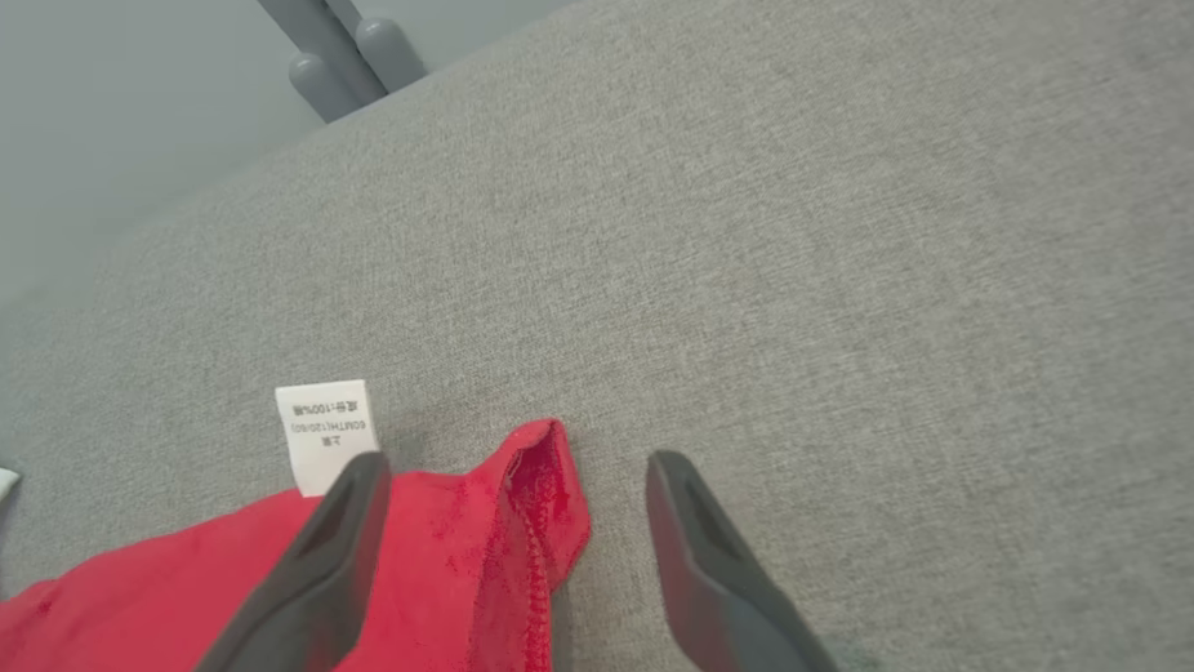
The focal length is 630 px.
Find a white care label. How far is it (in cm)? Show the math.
Position in the image: (325, 409)
Edges: (288, 444), (371, 426)
Size in the image = √((371 − 288)² + (444 − 426)²) = 85 px
Actual size ≈ 2.3 cm
Depth = focal length × actual size ÷ size in the image = 630 × 2.3 ÷ 85 = 17.0 cm
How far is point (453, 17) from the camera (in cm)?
53.4
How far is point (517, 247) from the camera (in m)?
0.208
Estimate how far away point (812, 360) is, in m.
0.156
